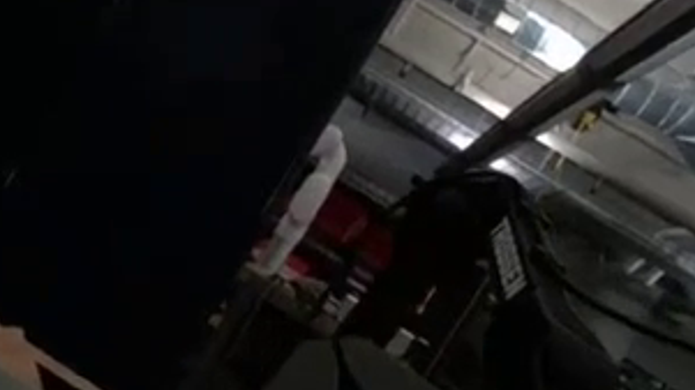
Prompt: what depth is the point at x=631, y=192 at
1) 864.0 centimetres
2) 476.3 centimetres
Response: 2) 476.3 centimetres

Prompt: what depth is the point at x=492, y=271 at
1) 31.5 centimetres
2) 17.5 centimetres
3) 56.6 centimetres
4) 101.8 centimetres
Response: 3) 56.6 centimetres

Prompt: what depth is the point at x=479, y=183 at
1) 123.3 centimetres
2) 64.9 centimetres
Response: 2) 64.9 centimetres

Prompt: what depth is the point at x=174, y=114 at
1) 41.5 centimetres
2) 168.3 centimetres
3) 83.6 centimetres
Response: 2) 168.3 centimetres

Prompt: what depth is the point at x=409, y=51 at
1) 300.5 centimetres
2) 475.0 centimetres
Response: 2) 475.0 centimetres

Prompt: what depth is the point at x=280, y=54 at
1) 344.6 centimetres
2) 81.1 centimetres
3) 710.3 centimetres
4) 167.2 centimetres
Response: 4) 167.2 centimetres

